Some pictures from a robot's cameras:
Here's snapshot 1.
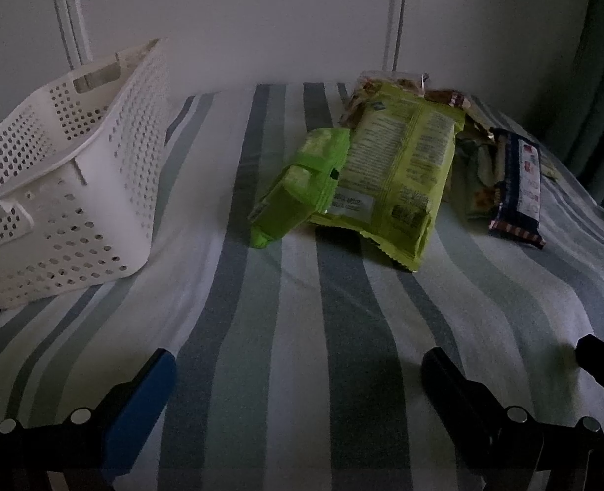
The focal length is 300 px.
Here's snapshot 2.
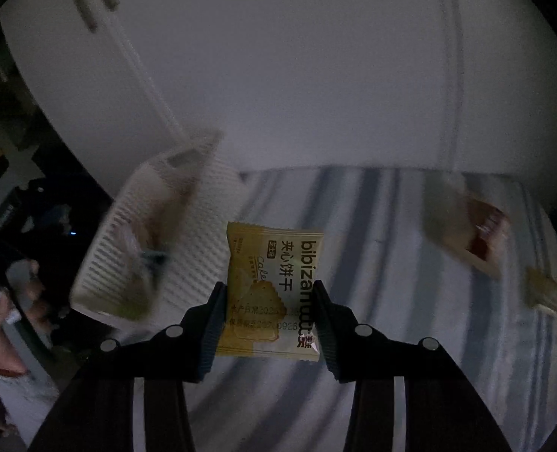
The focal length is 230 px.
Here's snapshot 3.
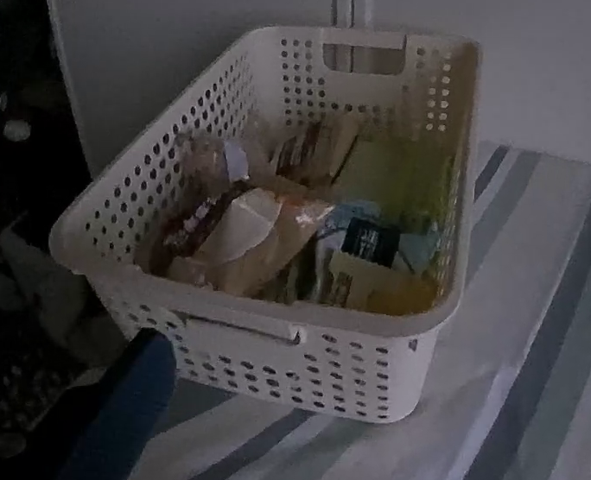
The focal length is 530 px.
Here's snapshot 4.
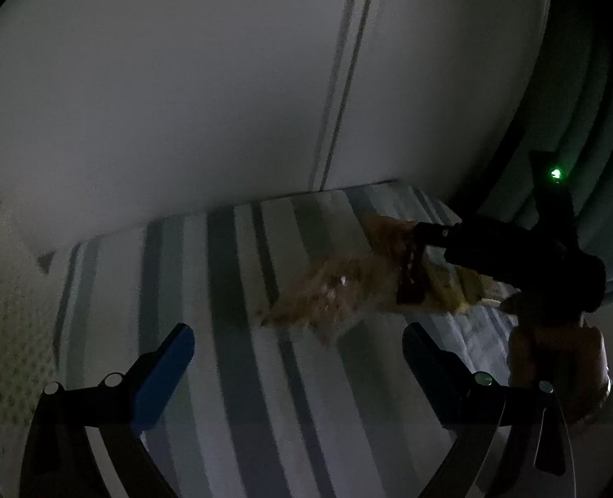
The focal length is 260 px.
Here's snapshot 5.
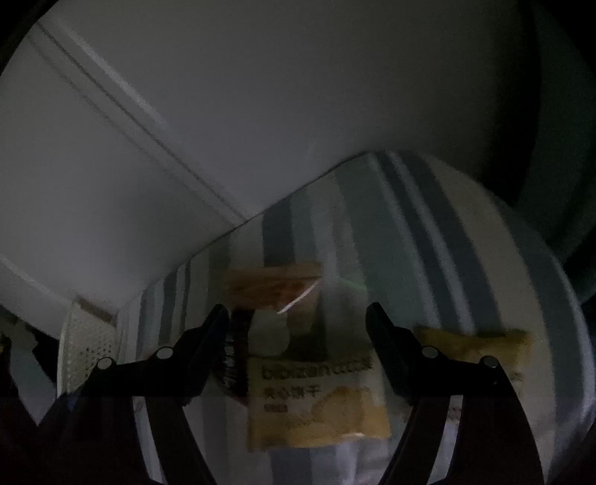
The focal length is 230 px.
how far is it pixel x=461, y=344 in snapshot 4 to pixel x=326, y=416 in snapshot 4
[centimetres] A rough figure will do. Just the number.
13
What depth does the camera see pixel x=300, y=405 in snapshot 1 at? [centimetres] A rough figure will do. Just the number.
12
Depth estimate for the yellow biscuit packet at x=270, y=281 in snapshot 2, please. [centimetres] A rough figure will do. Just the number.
11
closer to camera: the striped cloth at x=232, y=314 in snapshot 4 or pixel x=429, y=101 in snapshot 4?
striped cloth at x=232, y=314 in snapshot 4
